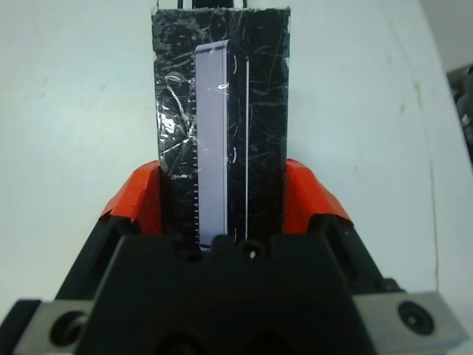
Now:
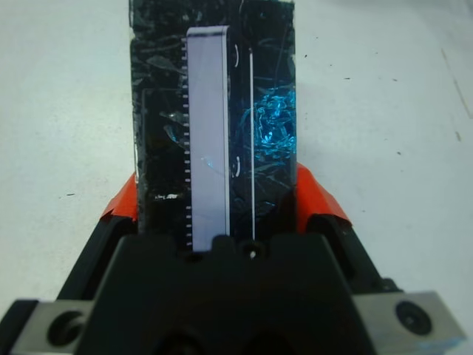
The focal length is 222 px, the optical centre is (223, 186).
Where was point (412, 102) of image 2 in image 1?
[351, 37]
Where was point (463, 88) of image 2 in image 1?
[395, 27]
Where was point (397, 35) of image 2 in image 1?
out of view
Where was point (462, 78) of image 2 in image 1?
[396, 20]
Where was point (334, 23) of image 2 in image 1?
out of view
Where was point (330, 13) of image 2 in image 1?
out of view
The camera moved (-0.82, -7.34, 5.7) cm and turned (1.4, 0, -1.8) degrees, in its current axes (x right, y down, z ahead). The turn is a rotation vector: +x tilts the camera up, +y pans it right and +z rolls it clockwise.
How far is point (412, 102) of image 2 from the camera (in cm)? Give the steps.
Match in image 1: (351, 37)
Lens distortion: small
Without the rotation = (351, 37) rotated by (-1.4, 0, 1.8) degrees = (353, 49)
Disparity in x = 353 - 412 = -59 px
Pixels from centre = 353 - 223 = 130 px
Depth = (focal length * move right - pixels from centre * move ahead) / disparity = (222 * (-0.82) - 130 * 5.7) / (-59) = (-182.04 - 741) / (-59) = -923.04 / (-59) = 15.6 cm
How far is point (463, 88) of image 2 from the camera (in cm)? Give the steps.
Match in image 1: (395, 27)
Lens distortion: too large to triangulate
Depth by eye: about 16.6 cm
